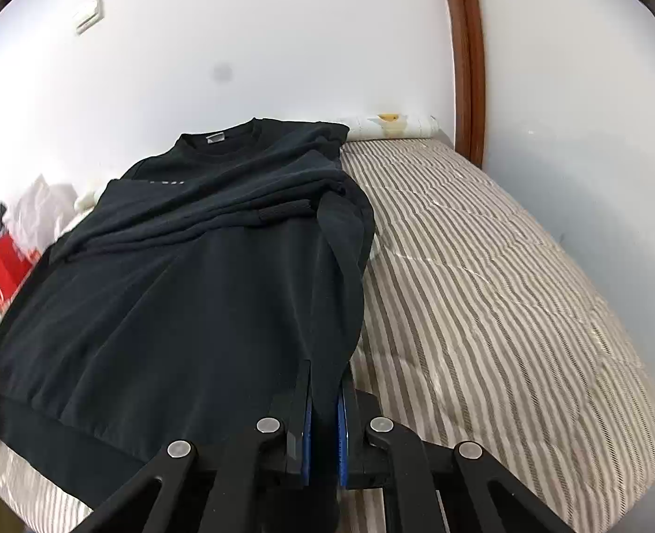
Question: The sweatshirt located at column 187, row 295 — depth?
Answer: Roughly 208 mm.

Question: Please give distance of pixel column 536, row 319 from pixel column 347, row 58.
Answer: About 596 mm apart.

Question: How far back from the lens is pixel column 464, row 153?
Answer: Its depth is about 598 mm.

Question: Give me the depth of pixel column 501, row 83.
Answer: The camera is 413 mm from pixel column 501, row 83.

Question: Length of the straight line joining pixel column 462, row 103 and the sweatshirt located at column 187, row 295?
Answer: Best guess: 654 mm.

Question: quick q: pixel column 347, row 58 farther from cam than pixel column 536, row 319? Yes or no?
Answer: Yes.

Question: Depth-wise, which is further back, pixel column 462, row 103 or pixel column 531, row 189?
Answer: Probably pixel column 462, row 103.

